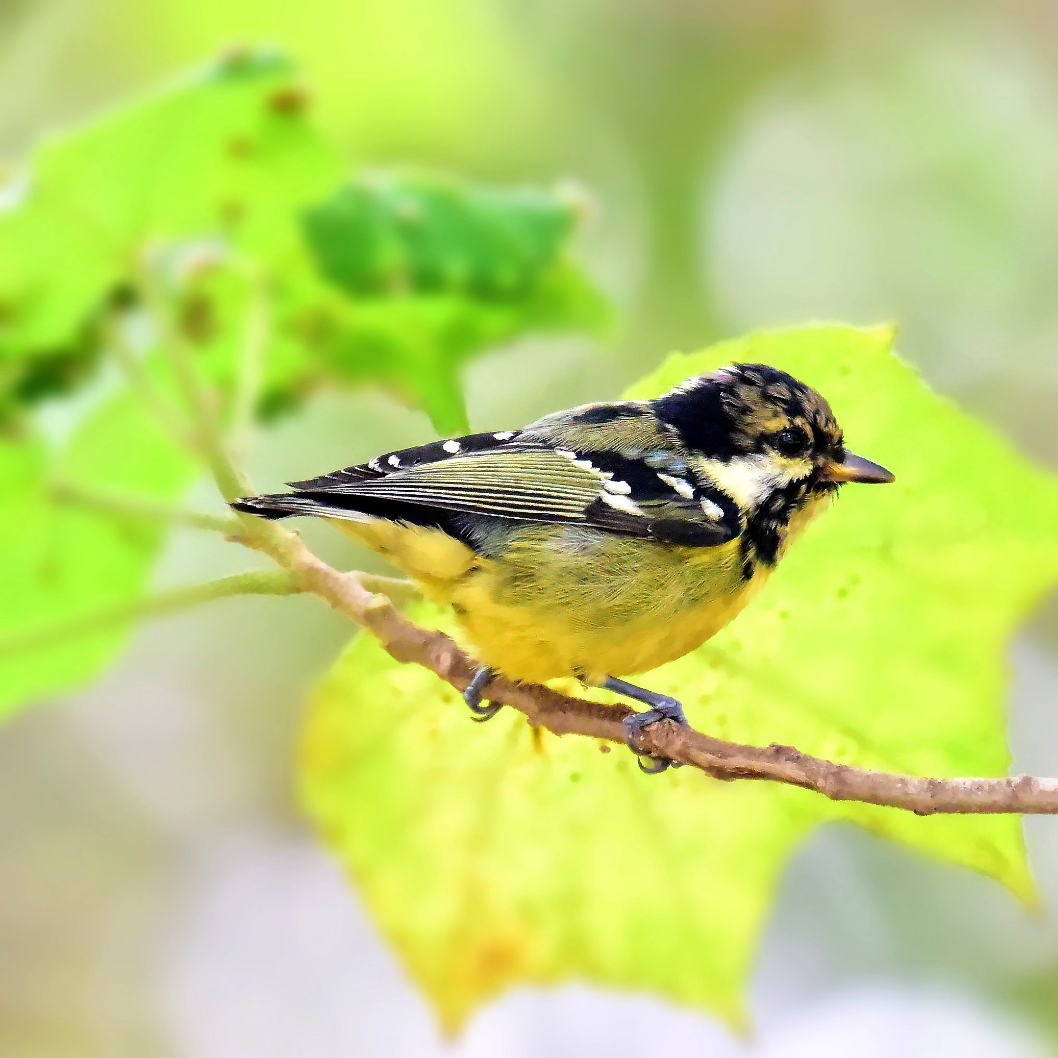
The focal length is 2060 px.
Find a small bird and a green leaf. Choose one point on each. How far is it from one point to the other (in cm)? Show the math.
Small bird: at (598, 528), depth ~ 29.1 cm
Green leaf: at (780, 672), depth ~ 27.7 cm
Offset across the image ~ 3.2 cm
Depth offset = 29.1 - 27.7 = 1.4 cm
Straight-line distance = sqrt(offset across the image**2 + depth offset**2) = sqrt(3.2**2 + 1.4**2) = 3.5 cm
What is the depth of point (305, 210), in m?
0.298
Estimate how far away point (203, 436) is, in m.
0.271
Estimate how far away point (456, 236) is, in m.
0.300
